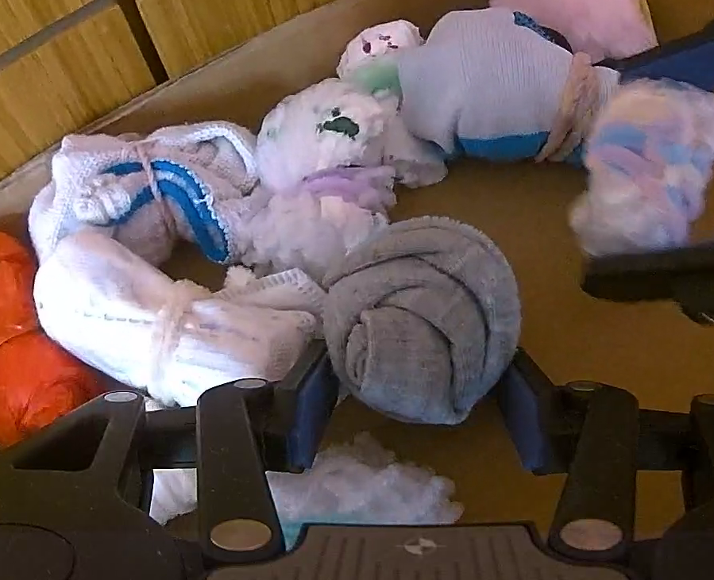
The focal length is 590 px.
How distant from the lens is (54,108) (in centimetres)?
18.1

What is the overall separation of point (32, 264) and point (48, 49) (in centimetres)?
7.4

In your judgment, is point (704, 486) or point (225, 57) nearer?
point (704, 486)

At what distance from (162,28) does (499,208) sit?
0.133m

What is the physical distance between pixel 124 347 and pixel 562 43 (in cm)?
16.3

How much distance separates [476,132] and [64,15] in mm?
141

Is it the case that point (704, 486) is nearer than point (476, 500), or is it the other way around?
point (704, 486)

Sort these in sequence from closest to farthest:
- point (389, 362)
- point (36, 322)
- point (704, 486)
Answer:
point (704, 486)
point (389, 362)
point (36, 322)

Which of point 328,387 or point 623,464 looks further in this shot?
point 328,387

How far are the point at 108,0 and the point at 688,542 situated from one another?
0.668ft

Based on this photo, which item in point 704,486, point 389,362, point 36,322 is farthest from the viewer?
point 36,322

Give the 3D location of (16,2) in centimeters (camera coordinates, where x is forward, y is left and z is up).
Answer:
(14.6, 11.0, 8.5)

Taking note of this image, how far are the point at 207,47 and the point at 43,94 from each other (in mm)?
62

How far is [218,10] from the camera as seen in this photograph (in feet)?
0.602

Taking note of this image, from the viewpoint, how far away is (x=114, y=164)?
17.3 cm

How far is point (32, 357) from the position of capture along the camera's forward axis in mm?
161

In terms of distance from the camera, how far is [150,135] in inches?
7.69

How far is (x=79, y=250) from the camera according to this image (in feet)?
0.516

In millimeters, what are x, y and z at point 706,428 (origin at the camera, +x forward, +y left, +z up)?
(79, -54, -23)

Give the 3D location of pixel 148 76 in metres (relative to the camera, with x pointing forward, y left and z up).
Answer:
(0.191, 0.076, 0.073)

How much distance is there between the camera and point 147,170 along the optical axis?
0.173m

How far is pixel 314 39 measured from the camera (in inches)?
8.02

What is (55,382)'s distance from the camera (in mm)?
161
